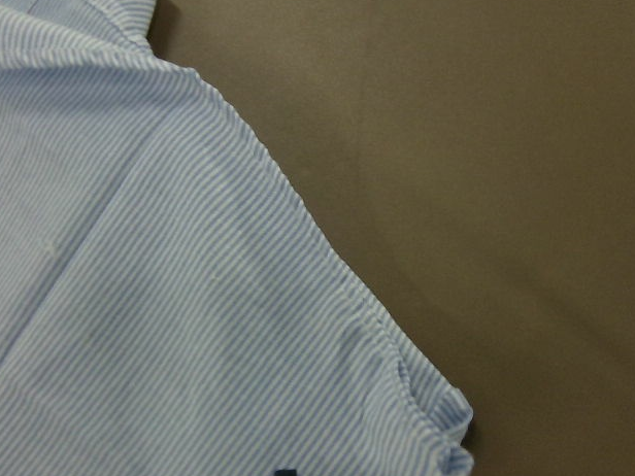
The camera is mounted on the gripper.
need distance point [436, 120] to point [523, 232]
A) 49 mm B) 31 mm C) 80 mm
Answer:
A) 49 mm
Please compute the straight-line distance between point [110, 207] and point [158, 98].
A) 23 mm B) 83 mm C) 43 mm D) 158 mm
Answer:
C) 43 mm
How far away from the viewer does point [436, 120] sit?
A) 807 mm B) 171 mm C) 371 mm D) 79 mm
Answer:
B) 171 mm
In this picture, how far from the camera is point [158, 98]?
A) 652 mm B) 174 mm C) 337 mm D) 1261 mm
Answer:
B) 174 mm
How much distance lies between point [2, 214] and point [523, 263], point to point?
A) 194 mm B) 530 mm C) 321 mm D) 117 mm
Answer:
A) 194 mm
Guess how far point [523, 263] is from the lens.
A) 1477 mm B) 156 mm C) 330 mm D) 699 mm
Answer:
B) 156 mm
What's the distance from my viewpoint to point [386, 292]?
A) 164 mm B) 281 mm
Answer:
A) 164 mm
Guess how far point [2, 214] is from the lens.
A) 379 mm B) 186 mm C) 1575 mm D) 773 mm
Answer:
B) 186 mm
